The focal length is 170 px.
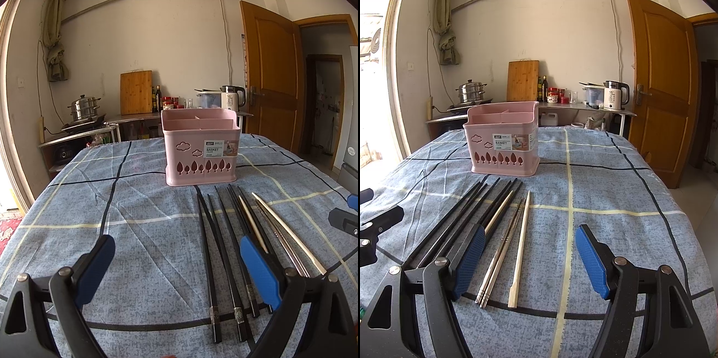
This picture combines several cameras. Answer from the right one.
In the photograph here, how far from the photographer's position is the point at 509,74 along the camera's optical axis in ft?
4.75

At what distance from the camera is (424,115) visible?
125.2 cm

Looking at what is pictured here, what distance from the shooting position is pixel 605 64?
1302mm

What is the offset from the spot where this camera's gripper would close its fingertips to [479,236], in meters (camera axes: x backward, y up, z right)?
(0.031, 0.005, -0.030)

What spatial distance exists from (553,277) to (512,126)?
251 millimetres

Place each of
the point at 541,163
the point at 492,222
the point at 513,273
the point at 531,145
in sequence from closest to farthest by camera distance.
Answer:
1. the point at 513,273
2. the point at 492,222
3. the point at 531,145
4. the point at 541,163

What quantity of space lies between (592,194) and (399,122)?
1.56m

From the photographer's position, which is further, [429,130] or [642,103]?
[429,130]

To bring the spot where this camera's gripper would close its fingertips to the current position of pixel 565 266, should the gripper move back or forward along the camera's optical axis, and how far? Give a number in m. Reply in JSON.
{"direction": "forward", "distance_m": 0.044}

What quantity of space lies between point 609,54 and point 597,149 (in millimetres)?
1488

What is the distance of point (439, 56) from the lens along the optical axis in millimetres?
1190

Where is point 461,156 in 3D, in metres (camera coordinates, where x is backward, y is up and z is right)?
(-0.436, 0.063, -0.217)

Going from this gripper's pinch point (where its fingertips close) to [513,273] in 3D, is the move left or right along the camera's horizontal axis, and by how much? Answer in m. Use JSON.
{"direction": "left", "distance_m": 0.020}

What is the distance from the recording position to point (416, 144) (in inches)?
48.31

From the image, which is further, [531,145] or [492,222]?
[531,145]

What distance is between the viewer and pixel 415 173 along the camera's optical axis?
362 mm

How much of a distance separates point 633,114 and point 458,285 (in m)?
1.41

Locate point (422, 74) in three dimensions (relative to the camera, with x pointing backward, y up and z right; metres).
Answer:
(-1.069, 1.002, -1.062)

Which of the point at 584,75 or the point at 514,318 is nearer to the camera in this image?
the point at 514,318

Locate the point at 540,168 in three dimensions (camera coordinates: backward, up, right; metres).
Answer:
(-0.377, 0.024, 0.002)

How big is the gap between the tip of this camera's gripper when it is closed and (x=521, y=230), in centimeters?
9.9

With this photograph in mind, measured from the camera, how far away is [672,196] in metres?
0.26

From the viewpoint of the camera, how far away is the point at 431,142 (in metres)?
0.58

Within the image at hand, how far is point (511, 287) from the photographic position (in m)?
0.15

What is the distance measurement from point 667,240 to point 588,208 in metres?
0.14

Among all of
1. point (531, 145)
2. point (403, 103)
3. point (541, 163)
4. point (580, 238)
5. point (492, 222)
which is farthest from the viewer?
point (403, 103)

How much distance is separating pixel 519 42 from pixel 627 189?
1.75 m
